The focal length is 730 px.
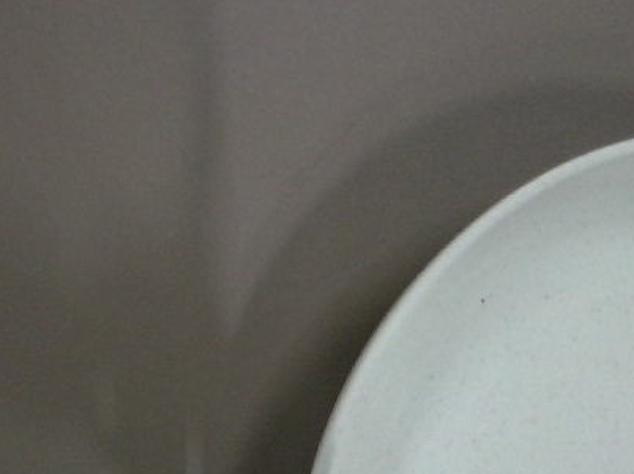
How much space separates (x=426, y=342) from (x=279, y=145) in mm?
61

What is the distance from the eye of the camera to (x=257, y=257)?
185 mm

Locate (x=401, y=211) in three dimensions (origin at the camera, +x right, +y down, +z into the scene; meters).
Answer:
(0.022, -0.007, 0.198)

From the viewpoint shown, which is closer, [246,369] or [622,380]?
[246,369]

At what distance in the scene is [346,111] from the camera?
0.192 meters

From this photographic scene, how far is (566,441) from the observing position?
20.0 centimetres

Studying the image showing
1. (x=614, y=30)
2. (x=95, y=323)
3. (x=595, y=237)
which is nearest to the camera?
(x=95, y=323)

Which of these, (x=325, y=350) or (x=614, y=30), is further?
(x=614, y=30)

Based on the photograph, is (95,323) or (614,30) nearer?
(95,323)

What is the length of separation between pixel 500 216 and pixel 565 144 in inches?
1.82

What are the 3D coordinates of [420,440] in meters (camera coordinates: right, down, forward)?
(0.025, 0.050, 0.185)

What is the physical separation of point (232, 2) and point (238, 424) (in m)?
0.106

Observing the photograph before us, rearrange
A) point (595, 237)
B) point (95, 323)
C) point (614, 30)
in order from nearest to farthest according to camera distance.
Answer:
point (95, 323)
point (595, 237)
point (614, 30)

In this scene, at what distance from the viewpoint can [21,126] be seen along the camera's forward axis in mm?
166

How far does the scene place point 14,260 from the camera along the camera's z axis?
0.546 ft

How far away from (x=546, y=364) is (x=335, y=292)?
5.8 cm

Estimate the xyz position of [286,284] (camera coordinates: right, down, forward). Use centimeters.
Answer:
(-0.8, 1.2, 18.8)

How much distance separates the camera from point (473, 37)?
0.666 ft

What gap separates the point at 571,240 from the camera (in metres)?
0.195

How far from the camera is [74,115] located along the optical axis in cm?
17.0

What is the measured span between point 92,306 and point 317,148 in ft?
0.227

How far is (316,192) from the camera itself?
0.190 m
